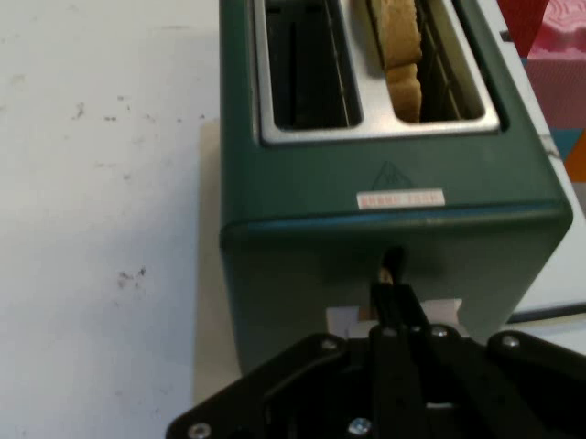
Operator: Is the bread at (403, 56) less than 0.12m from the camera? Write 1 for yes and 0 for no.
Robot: 0
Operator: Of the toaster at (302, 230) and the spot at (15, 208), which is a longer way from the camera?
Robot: spot at (15, 208)
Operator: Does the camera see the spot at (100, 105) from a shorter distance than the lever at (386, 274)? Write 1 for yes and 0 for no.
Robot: 0
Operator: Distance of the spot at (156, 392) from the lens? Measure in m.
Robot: 0.312
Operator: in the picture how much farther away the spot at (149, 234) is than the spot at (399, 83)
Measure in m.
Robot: 0.150
